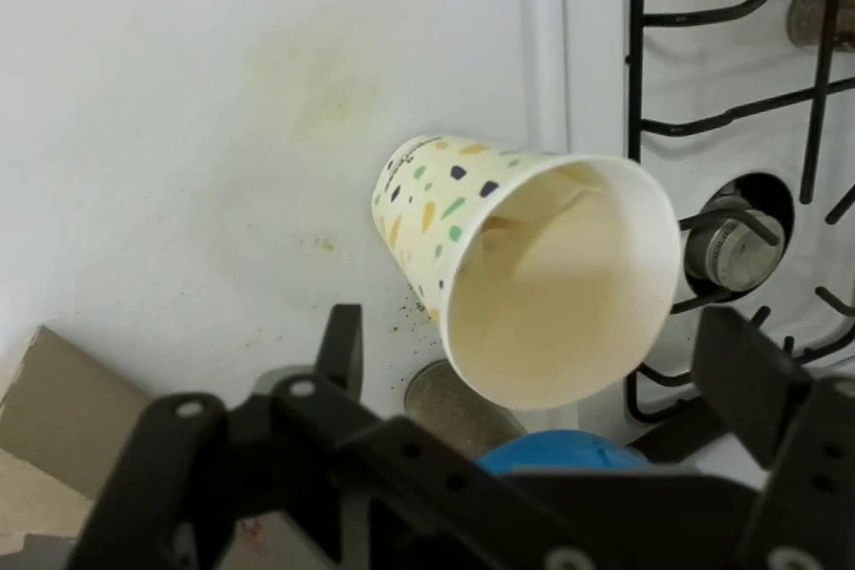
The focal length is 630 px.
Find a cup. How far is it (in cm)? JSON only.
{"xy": [531, 233], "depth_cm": 26.8}
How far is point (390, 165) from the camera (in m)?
0.27
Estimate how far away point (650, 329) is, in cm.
21.9
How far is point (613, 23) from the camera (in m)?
0.34
